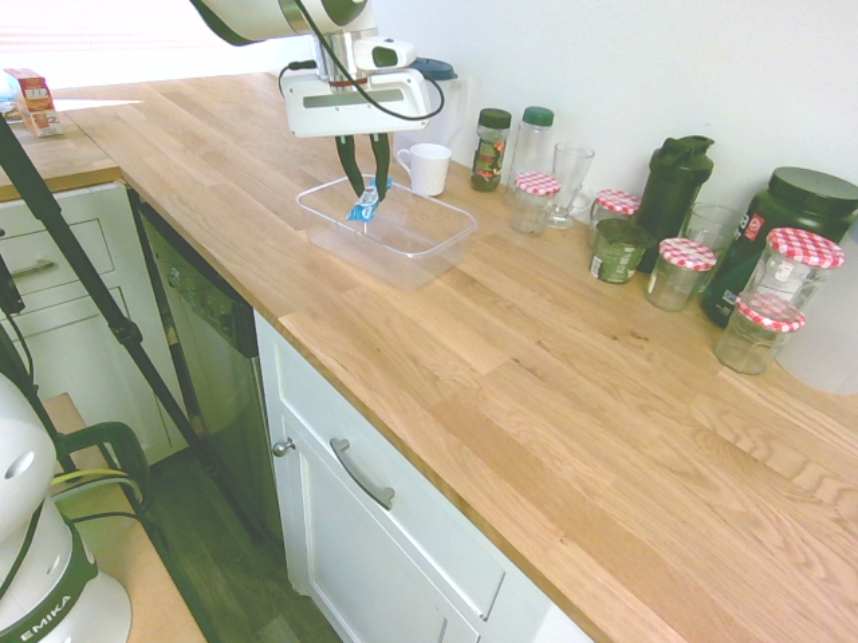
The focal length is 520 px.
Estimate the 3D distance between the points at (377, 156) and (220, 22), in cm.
24.6
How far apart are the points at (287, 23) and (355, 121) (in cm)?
16.2
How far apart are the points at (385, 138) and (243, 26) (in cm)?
21.9
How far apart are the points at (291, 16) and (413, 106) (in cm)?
18.4
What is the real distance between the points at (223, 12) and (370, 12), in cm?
18.1
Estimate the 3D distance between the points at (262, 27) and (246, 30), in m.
0.020
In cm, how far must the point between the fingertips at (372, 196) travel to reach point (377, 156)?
6.6
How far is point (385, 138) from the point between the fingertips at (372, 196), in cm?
9.3
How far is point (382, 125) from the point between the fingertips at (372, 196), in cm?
11.2
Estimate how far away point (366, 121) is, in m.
0.706
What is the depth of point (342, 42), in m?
0.637
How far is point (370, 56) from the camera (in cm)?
64.7
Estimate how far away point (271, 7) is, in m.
0.550
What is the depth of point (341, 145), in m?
0.739
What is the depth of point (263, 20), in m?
0.565
